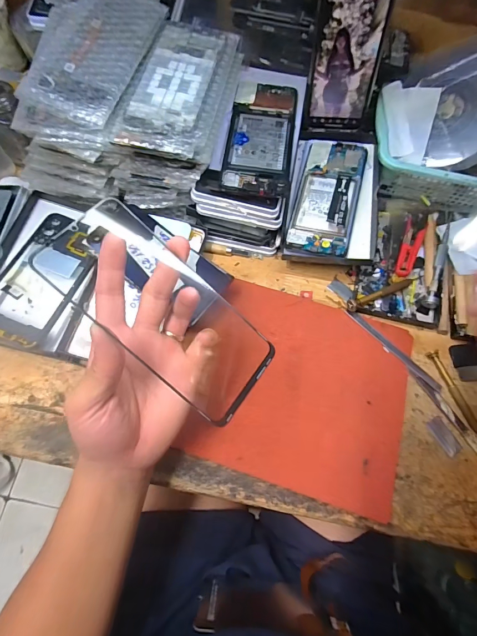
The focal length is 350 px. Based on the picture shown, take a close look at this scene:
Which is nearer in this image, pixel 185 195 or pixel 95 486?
pixel 95 486

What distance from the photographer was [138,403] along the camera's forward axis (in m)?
0.262

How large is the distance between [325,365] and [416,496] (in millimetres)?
150

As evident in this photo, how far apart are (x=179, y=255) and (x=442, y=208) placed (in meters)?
0.370

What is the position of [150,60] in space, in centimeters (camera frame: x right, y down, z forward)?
(-9.2, -26.7, 36.0)

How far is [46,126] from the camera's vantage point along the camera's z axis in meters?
0.336

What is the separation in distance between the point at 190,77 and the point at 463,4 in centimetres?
32.8

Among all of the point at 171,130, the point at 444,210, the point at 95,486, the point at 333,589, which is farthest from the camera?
the point at 444,210

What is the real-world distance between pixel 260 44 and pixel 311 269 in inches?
10.91

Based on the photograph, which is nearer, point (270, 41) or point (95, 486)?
point (95, 486)

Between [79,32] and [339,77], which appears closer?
[79,32]

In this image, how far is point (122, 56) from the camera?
346 mm

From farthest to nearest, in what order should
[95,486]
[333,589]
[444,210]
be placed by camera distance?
[444,210] > [333,589] > [95,486]

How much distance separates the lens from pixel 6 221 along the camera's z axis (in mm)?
410

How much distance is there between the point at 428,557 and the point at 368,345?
66.5cm

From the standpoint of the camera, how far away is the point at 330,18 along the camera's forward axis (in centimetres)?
36.0

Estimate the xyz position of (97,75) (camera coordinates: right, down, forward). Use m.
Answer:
(-0.138, -0.237, 0.339)

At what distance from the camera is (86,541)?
10.52 inches

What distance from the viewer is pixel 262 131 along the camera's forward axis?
38.8 centimetres

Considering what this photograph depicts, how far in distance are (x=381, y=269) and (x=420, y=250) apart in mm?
59

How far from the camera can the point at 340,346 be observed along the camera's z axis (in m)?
0.384

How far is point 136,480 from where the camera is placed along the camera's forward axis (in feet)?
0.916

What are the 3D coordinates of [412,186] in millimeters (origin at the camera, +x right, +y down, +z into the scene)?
(221, -166, 440)
